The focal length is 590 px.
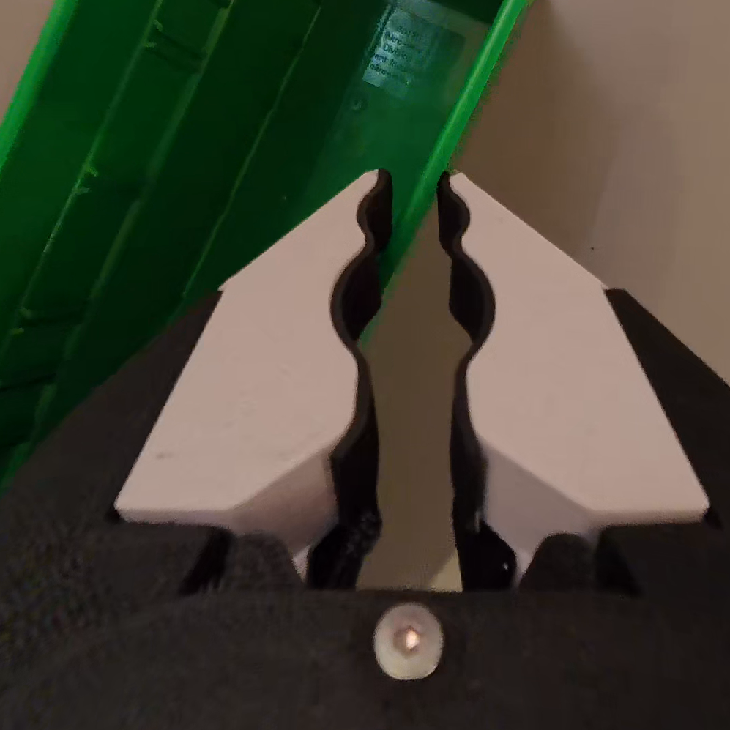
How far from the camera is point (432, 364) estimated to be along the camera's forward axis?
235 millimetres

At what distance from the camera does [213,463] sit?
0.074 metres

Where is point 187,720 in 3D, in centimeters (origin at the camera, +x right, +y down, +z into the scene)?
(-1.3, 2.5, 5.3)

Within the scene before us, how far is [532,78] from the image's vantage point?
0.202 m

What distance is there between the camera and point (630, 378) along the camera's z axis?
3.09 inches

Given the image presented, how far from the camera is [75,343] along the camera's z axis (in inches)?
8.10

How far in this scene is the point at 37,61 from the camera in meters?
0.138

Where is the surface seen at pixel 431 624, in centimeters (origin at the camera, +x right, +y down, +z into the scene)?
(0.6, 2.1, 5.8)

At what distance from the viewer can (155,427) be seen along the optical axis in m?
0.078

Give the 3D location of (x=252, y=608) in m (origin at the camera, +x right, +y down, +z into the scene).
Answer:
(-0.009, 0.020, 0.058)

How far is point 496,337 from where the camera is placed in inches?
3.37

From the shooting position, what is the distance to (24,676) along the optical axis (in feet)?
0.197
